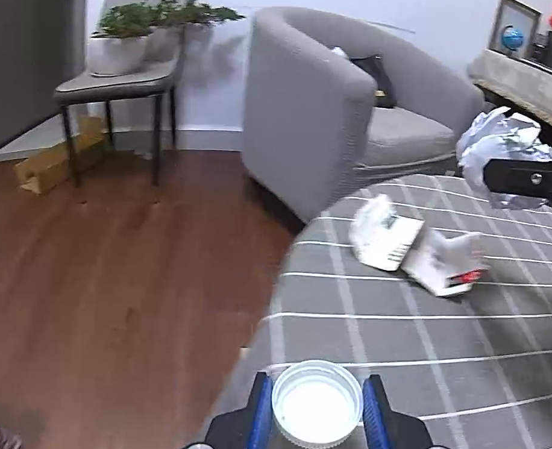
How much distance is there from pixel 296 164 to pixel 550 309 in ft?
2.794

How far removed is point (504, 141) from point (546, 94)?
125.6 cm

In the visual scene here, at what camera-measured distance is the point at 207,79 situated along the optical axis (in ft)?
5.000

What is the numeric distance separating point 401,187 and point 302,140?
2.194ft

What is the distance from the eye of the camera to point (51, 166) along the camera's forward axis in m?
1.324

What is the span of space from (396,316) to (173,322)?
0.734 meters

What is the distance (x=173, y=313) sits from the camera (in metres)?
0.864

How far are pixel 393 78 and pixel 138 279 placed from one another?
3.706ft

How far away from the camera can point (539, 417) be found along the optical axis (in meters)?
0.141

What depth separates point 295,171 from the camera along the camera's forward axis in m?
1.037

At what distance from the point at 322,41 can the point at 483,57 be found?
30.18 inches

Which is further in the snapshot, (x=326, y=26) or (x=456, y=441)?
(x=326, y=26)

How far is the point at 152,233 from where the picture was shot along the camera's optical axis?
44.46 inches

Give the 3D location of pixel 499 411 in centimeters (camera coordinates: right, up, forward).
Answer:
(11.5, -9.3, 14.7)

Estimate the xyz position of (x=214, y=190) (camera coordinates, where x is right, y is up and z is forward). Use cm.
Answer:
(-23.1, 13.2, 137.9)

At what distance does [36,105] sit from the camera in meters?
2.024

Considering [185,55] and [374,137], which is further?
[185,55]

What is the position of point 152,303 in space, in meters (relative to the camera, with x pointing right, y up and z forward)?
(-0.315, -0.189, 0.887)

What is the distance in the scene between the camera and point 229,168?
1.540m

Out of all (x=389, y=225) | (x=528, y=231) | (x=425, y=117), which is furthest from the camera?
(x=425, y=117)

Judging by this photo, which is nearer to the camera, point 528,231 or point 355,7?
point 528,231

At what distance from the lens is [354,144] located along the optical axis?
2.916 feet

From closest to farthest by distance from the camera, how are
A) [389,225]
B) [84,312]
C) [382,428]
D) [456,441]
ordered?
[382,428] < [456,441] < [389,225] < [84,312]
